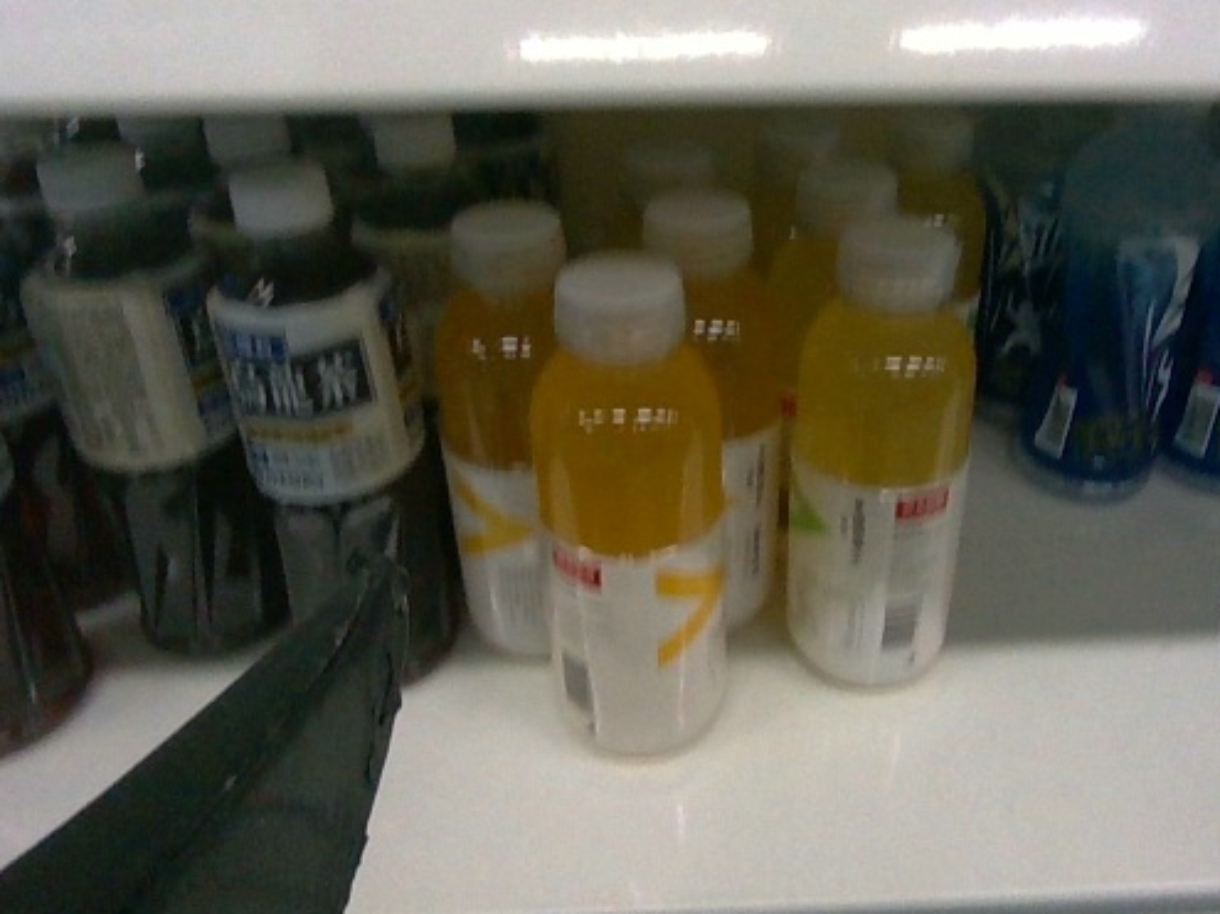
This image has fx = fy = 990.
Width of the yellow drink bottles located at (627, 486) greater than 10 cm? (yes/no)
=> no
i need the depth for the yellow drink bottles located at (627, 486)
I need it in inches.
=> 12.0
